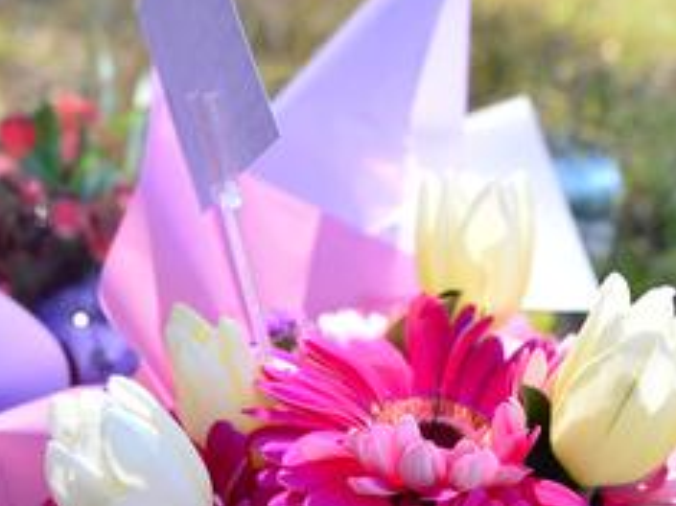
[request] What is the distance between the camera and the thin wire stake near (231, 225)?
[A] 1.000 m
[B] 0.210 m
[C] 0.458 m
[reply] C
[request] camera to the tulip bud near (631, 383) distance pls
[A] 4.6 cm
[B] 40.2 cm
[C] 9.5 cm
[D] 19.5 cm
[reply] B
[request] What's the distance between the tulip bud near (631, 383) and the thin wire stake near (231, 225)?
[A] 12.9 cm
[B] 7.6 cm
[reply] A
